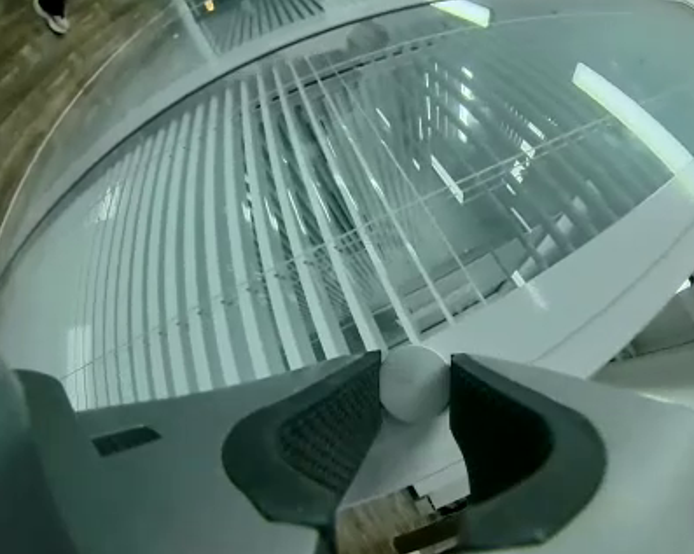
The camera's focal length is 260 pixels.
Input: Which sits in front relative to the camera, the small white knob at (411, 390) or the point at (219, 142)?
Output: the small white knob at (411, 390)
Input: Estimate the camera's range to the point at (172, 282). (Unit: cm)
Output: 22.1 centimetres
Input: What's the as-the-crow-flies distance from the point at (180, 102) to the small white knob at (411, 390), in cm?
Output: 45.0 centimetres
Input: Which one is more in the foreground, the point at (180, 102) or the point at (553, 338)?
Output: the point at (553, 338)
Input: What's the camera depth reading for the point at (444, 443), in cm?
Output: 11.3 centimetres
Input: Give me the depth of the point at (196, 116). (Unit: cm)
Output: 30.7 centimetres
